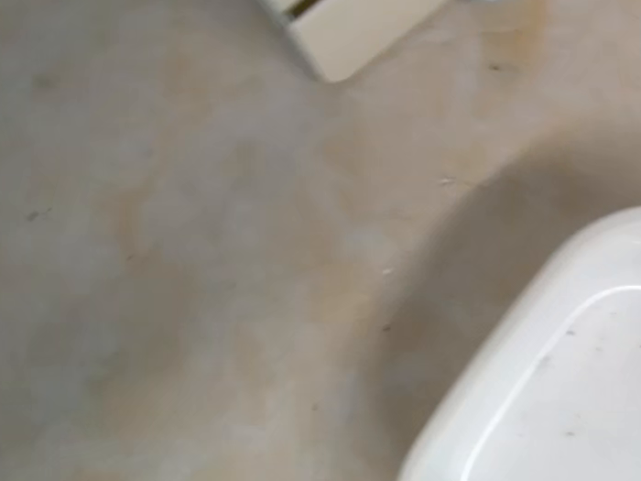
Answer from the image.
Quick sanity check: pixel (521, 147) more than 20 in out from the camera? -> No
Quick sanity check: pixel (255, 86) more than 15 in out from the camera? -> No
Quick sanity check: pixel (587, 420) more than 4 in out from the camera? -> Yes
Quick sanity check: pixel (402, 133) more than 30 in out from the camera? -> No
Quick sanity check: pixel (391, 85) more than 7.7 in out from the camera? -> Yes
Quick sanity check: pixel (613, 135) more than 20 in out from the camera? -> No
